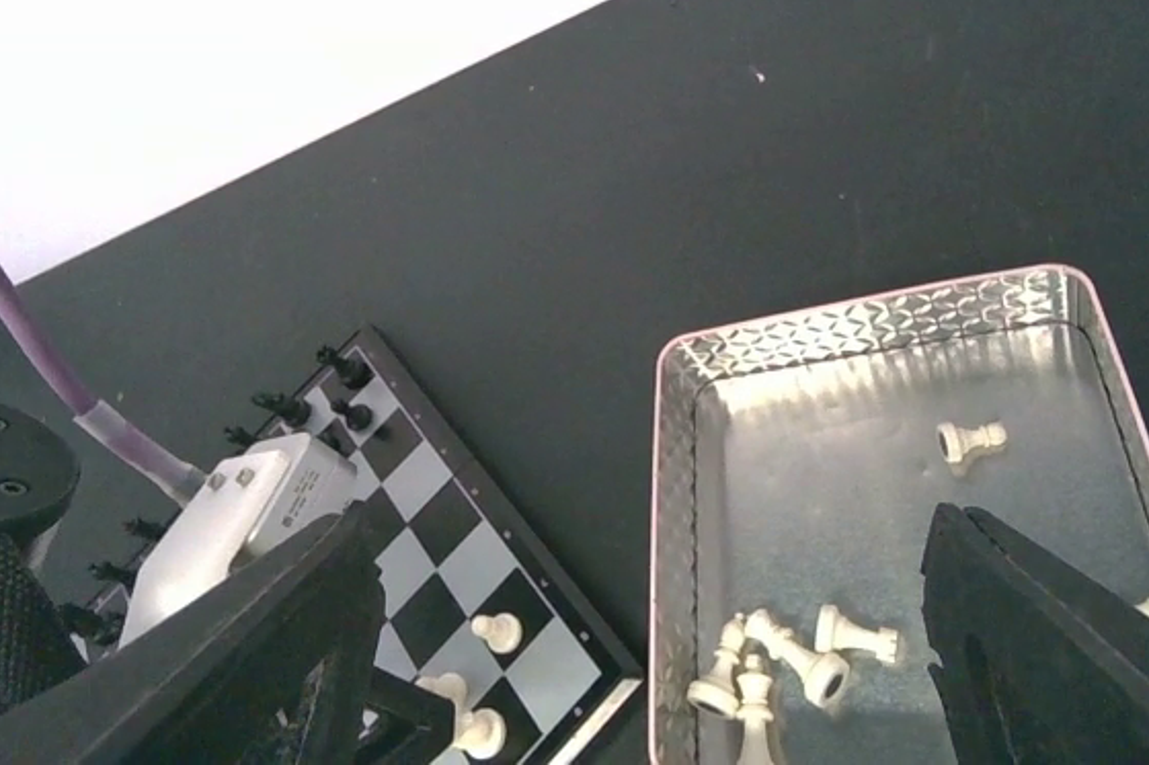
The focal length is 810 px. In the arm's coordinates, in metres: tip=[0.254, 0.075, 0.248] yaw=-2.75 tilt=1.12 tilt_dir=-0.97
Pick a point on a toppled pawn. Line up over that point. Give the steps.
Toppled pawn: at (825, 673)
Spot straight below the gripper: (923, 748)
Error right in the picture ≈ -0.026 m
Error up in the picture ≈ 0.023 m
Picture right, in the arm's axes = (cos(yaw), sin(yaw)) = (cos(-2.75), sin(-2.75)) = (-0.924, -0.382)
Picture up, in the arm's axes = (-sin(yaw), cos(yaw)) = (0.382, -0.924)
Move = error right × picture right + error up × picture up = -0.026 × (-0.924, -0.382) + 0.023 × (0.382, -0.924) = (0.033, -0.011) m
Target = tip + move = (0.254, 0.075) + (0.033, -0.011) = (0.287, 0.064) m
Distance to move = √(0.033² + (-0.011)²) = 0.035 m
Lined up already (within 0.02 m)? 0.035 ≥ 0.02, so no
